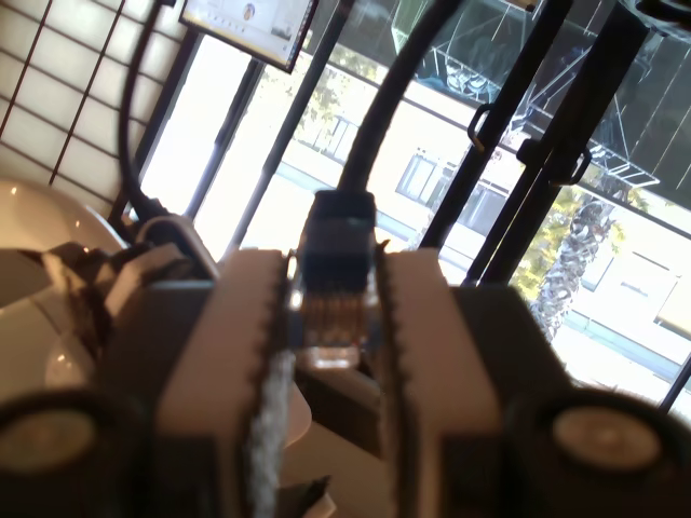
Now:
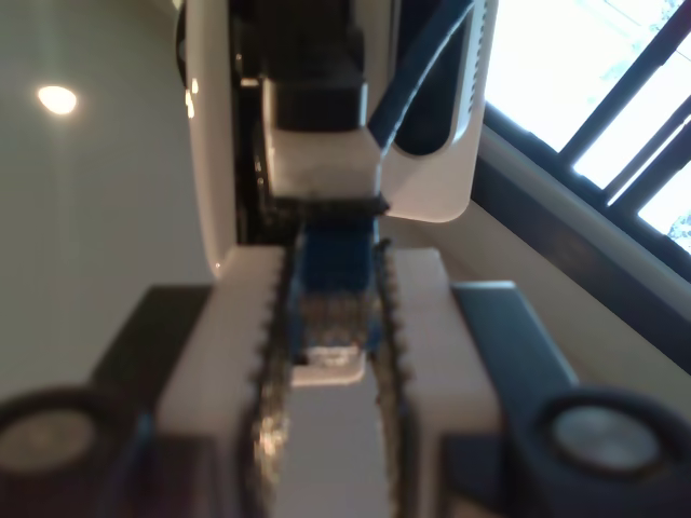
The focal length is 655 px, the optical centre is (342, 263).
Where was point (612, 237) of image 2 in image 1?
hidden
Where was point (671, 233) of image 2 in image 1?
hidden
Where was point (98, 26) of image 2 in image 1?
out of view
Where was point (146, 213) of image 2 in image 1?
out of view
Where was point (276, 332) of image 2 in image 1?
on the gripper
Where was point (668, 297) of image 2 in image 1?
hidden
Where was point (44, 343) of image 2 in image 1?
out of view
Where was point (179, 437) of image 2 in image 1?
on the gripper
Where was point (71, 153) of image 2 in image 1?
out of view
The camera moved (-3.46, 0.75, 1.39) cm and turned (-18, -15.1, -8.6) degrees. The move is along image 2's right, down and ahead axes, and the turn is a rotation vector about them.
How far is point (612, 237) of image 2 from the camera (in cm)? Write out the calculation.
In image 1: hidden, so can't triangulate
Depth by eye ≈ 227.0 cm
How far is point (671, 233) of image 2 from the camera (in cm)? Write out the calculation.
In image 1: hidden, so can't triangulate
Depth by eye ≈ 231.4 cm
